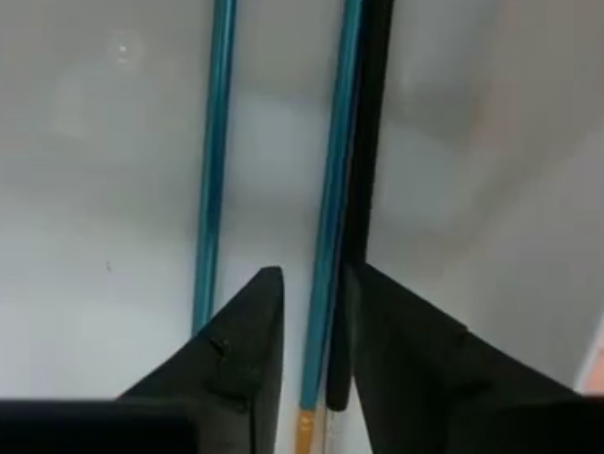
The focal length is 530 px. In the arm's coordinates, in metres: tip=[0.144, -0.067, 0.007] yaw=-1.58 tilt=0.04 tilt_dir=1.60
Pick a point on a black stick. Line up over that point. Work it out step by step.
Black stick: pixel (366, 141)
Where the gripper would land: (311, 241)
Gap right in the image ≈ 0.012 m
Gap up in the image ≈ 0.025 m
Image right, in the arm's axes = (cos(yaw), sin(yaw)) = (cos(-1.58), sin(-1.58)) = (-0.009, -1.000)
Image up, in the arm's axes = (-sin(yaw), cos(yaw)) = (1.000, -0.009)
Move = gap right × image right + gap up × image up = 0.012 × (-0.009, -1.000) + 0.025 × (1.000, -0.009) = (0.025, -0.012) m
Target = tip + move = (0.144, -0.067) + (0.025, -0.012) = (0.169, -0.079) m
Distance to move = √(0.025² + (-0.012)²) = 0.028 m
Lined up before the move (within 0.02 m)? 0.028 ≥ 0.02, so no
